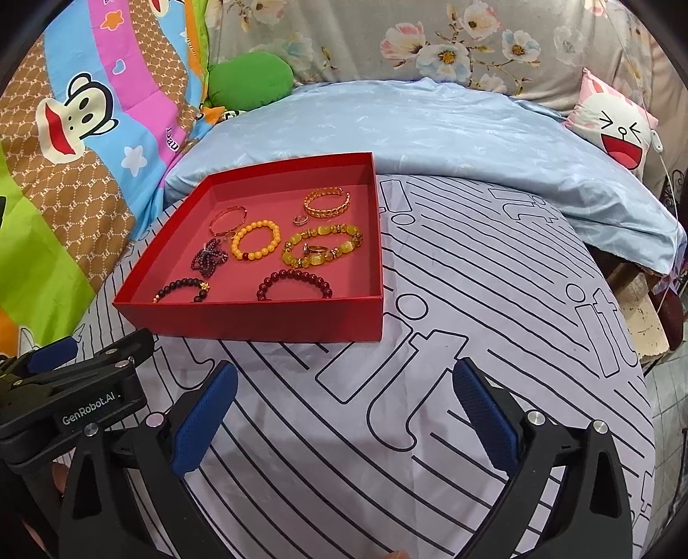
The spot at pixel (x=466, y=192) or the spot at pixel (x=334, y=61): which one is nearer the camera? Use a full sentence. Of the spot at pixel (x=466, y=192) and the spot at pixel (x=334, y=61), the lower depth value goes to the spot at pixel (x=466, y=192).
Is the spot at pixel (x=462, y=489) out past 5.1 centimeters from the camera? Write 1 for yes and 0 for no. 1
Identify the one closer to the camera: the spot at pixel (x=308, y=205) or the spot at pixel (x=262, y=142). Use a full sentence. Between the spot at pixel (x=308, y=205) and the spot at pixel (x=262, y=142), the one more in the foreground is the spot at pixel (x=308, y=205).
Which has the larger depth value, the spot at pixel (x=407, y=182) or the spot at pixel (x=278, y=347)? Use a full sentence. In terms of distance to the camera, between the spot at pixel (x=407, y=182) and the spot at pixel (x=278, y=347) the larger belongs to the spot at pixel (x=407, y=182).
